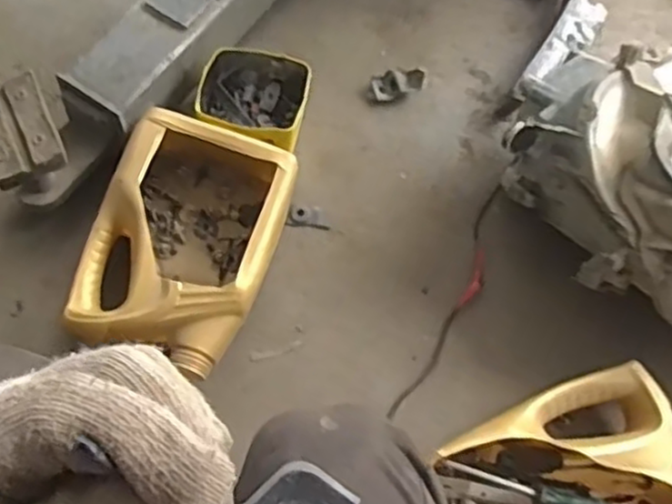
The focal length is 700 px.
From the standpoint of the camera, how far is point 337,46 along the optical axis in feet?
3.38

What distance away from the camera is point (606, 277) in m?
0.86

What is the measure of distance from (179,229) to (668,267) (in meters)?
0.53

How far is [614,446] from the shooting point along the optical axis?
0.77 metres

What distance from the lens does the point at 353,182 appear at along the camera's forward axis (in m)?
0.94

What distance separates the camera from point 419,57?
3.449ft

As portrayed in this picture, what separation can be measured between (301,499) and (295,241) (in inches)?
28.11

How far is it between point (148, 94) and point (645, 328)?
0.66 meters

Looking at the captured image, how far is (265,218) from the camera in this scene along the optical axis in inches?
31.70

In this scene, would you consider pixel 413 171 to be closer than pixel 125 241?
No

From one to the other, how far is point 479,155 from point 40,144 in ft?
1.88

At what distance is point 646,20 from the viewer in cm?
114.8

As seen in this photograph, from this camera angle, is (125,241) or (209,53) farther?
(209,53)

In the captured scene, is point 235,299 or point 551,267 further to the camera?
point 551,267

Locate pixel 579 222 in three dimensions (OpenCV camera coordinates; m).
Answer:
(0.261, -0.034, 0.869)

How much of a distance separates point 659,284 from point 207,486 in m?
0.71

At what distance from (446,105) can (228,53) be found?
313 millimetres

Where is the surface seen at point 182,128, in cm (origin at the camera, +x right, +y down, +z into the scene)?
(-19.2, -15.2, 83.8)

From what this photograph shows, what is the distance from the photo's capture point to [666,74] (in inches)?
33.06

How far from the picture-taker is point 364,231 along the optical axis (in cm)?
87.6

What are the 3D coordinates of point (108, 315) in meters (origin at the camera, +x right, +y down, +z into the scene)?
(-0.249, 0.070, 0.730)
